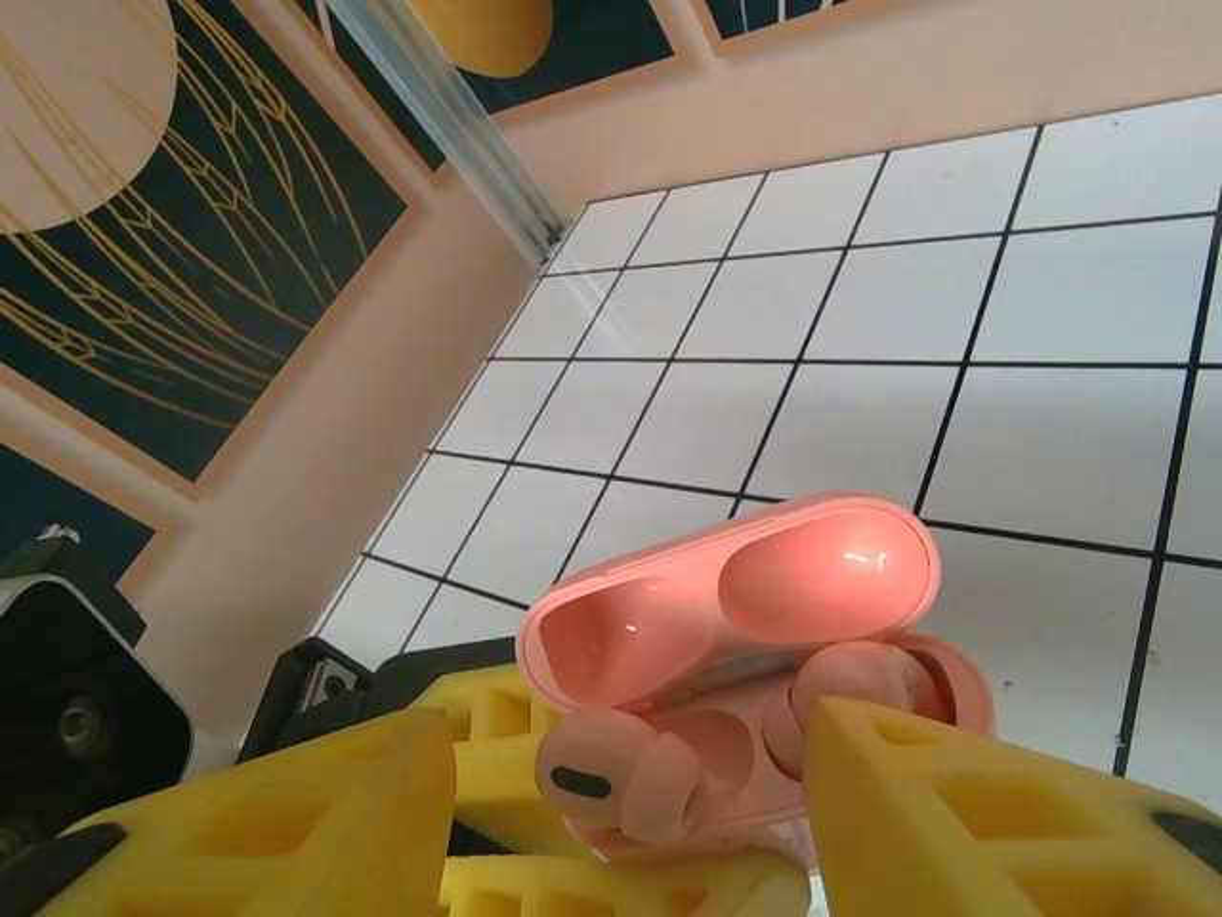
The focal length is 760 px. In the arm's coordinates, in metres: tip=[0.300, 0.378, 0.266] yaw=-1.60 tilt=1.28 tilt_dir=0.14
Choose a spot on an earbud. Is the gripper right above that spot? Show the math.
Earbud: at (608, 772)
Where the gripper would land: (635, 751)
Error right in the picture ≈ -0.004 m
Error up in the picture ≈ -0.002 m
Picture right, in the arm's axes = (cos(yaw), sin(yaw)) = (cos(-1.60), sin(-1.60)) = (-0.029, -1.000)
Picture up, in the arm's axes = (-sin(yaw), cos(yaw)) = (1.000, -0.029)
Move = error right × picture right + error up × picture up = -0.004 × (-0.029, -1.000) + (-0.002) × (1.000, -0.029) = (-0.002, 0.004) m
Target = tip + move = (0.300, 0.378) + (-0.002, 0.004) = (0.298, 0.382) m
Distance to move = √((-0.002)² + 0.004²) = 0.004 m
Lined up (within 0.02 m)? 0.004 < 0.02, so yes
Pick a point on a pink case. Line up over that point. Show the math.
Pink case: at (684, 635)
Where the gripper would land: (635, 751)
Error right in the picture ≈ 0.006 m
Error up in the picture ≈ 0.016 m
Picture right, in the arm's axes = (cos(yaw), sin(yaw)) = (cos(-1.60), sin(-1.60)) = (-0.029, -1.000)
Picture up, in the arm's axes = (-sin(yaw), cos(yaw)) = (1.000, -0.029)
Move = error right × picture right + error up × picture up = 0.006 × (-0.029, -1.000) + 0.016 × (1.000, -0.029) = (0.016, -0.006) m
Target = tip + move = (0.300, 0.378) + (0.016, -0.006) = (0.316, 0.372) m
Distance to move = √(0.016² + (-0.006)²) = 0.017 m
Lined up before the move (within 0.02 m)? 0.017 < 0.02, so yes
